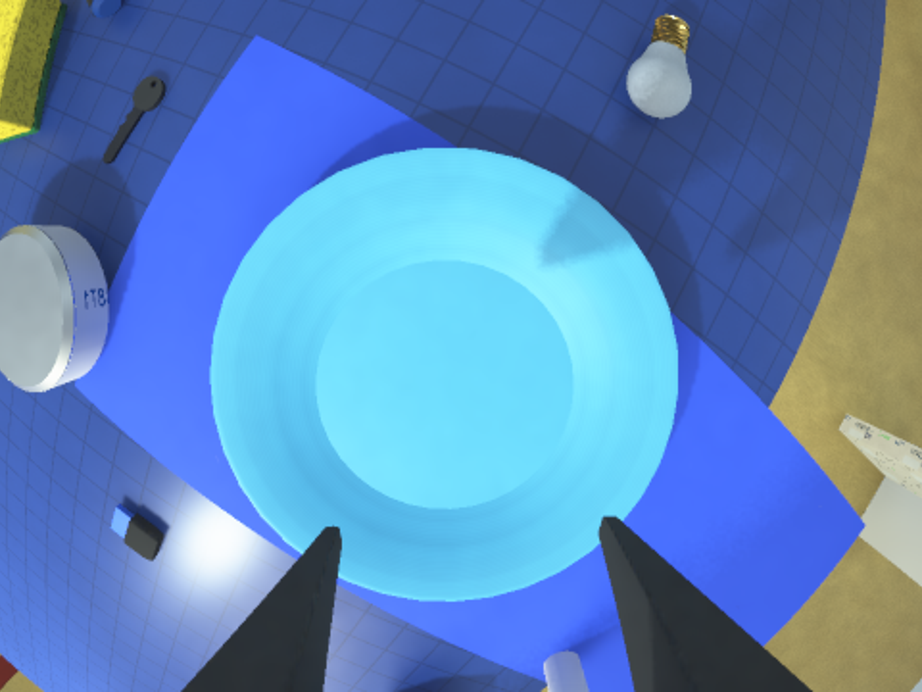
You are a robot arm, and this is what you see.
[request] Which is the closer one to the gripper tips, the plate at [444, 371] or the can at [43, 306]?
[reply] It would be the plate.
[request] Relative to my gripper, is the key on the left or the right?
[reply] It's left for the key.
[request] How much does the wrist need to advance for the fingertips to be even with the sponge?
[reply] Approximately 0.102m.
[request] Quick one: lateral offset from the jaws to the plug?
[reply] 0.175m to the left, more or less.
